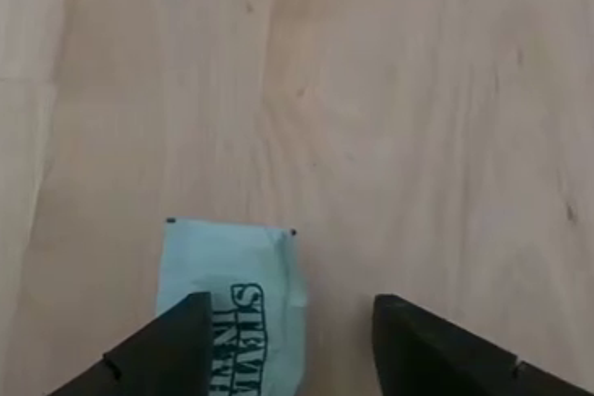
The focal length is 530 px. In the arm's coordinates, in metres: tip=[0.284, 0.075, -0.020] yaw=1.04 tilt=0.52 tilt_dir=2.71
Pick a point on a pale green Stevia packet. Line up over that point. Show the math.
Pale green Stevia packet: pixel (239, 320)
Where the gripper would land: (288, 315)
Error right in the image ≈ -0.010 m
Error up in the image ≈ 0.000 m
Image right, in the arm's axes = (cos(yaw), sin(yaw)) = (cos(1.04), sin(1.04)) = (0.506, 0.862)
Image up, in the arm's axes = (-sin(yaw), cos(yaw)) = (-0.862, 0.506)
Move = error right × image right + error up × image up = -0.010 × (0.506, 0.862) + 0.000 × (-0.862, 0.506) = (-0.005, -0.009) m
Goal = tip + move = (0.284, 0.075) + (-0.005, -0.009) = (0.279, 0.066) m
Distance to move = √((-0.005)² + (-0.009)²) = 0.010 m
Lined up before the move (within 0.02 m)? 0.010 < 0.02, so yes
